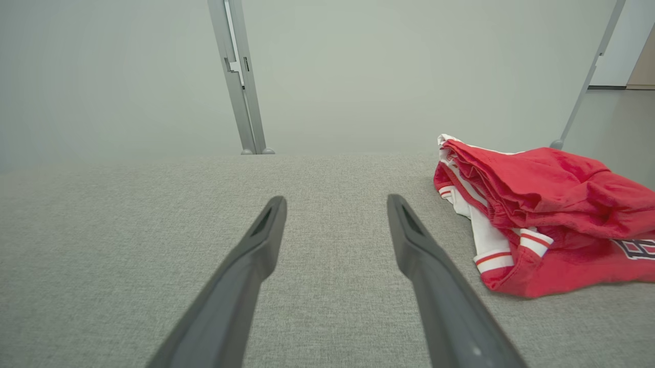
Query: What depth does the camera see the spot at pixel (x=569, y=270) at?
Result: 8.1 inches
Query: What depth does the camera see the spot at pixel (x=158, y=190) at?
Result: 13.8 inches
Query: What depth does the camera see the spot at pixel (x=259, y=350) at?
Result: 6.9 inches
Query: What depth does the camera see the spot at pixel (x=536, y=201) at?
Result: 7.7 inches
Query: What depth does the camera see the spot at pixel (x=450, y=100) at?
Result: 28.5 inches
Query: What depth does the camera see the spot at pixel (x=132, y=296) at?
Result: 8.3 inches
